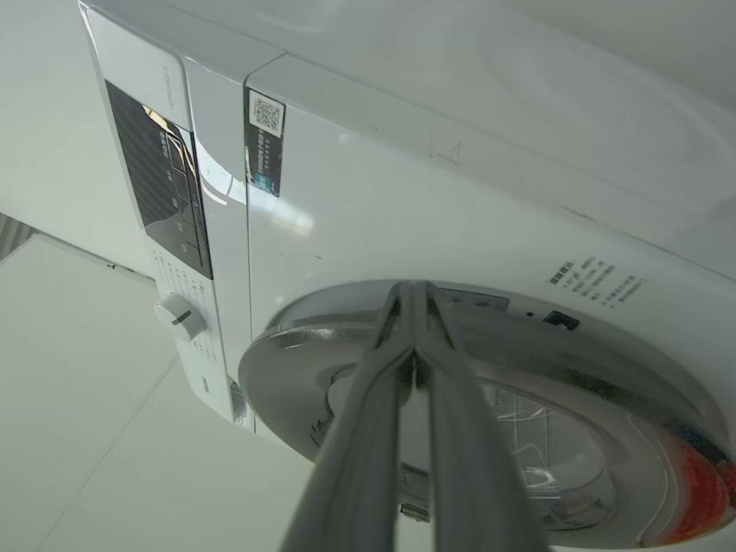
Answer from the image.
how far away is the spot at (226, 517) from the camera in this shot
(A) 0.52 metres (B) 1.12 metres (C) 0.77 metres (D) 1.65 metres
B

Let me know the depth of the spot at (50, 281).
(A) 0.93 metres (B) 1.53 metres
B

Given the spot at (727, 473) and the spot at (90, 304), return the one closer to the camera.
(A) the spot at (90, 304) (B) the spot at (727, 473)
B

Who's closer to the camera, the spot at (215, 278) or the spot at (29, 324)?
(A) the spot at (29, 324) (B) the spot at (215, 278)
B

